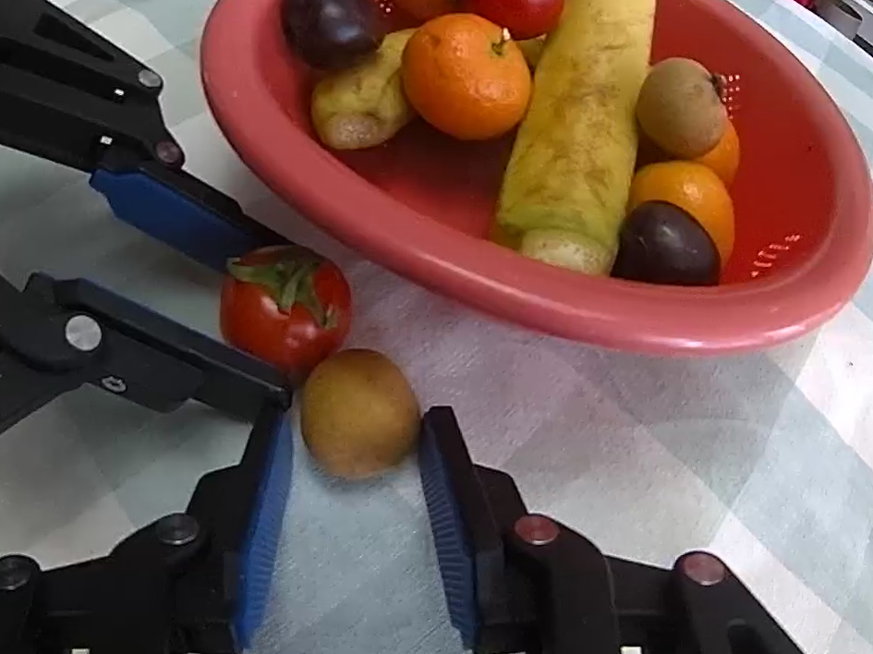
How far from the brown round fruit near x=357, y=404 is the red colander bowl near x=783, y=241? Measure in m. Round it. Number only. 0.12
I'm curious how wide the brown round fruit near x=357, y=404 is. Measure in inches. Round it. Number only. 1
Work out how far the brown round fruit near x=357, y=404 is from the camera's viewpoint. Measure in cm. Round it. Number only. 11
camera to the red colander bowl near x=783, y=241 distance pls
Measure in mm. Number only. 119
